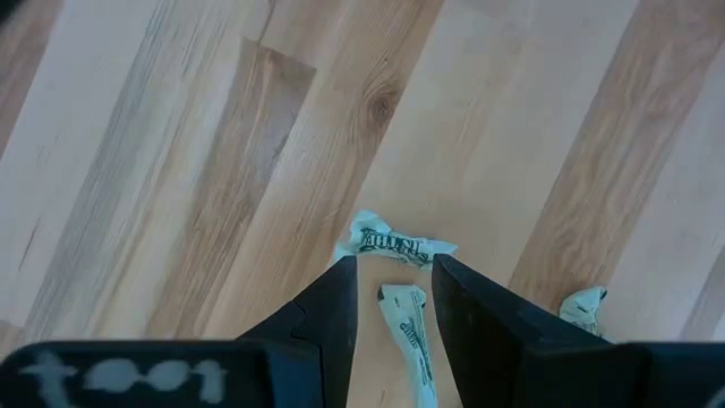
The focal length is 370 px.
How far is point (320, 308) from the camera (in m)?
0.071
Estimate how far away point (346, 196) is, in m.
0.185
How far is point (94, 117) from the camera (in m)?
0.185
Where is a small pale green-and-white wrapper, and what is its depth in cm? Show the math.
Location: (376, 239)
Opposite edges: (350, 236), (455, 245)
Size in the image = √((455 − 350)² + (245 − 236)²) = 105 px
Physical size ≈ 5.3 cm
Distance from the camera = focal length × physical size / size in the image = 370 × 5.3 / 105 = 18.7 cm
